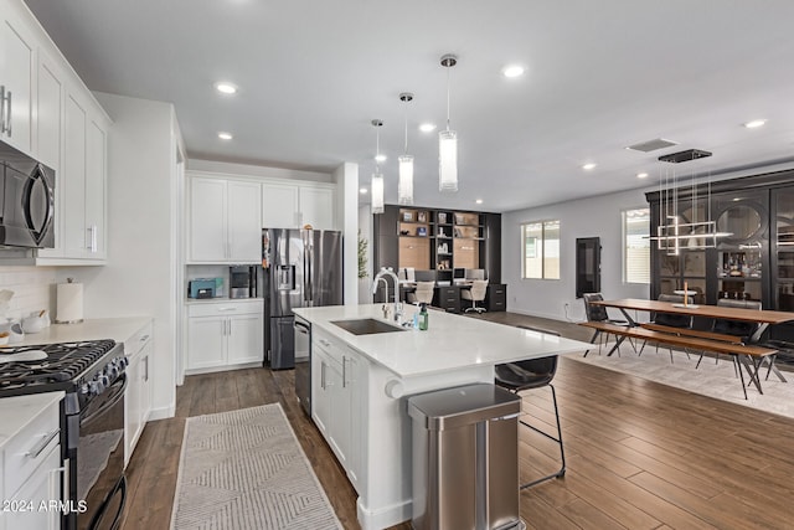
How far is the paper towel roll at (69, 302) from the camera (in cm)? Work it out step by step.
Edge pixels: (69, 281), (69, 323)
Real span ≈ 30.1 cm
Apparent span = 323 − 281 = 42 px
Focal length ≈ 390 px
Distance from the camera = focal length × real span / apparent span = 390 × 30.1 / 42 = 279.5 cm
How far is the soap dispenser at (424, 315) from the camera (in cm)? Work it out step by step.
Edge pixels: (423, 302), (423, 330)
Real span ≈ 19.2 cm
Apparent span = 330 − 302 = 28 px
Distance from the camera = focal length × real span / apparent span = 390 × 19.2 / 28 = 267.4 cm
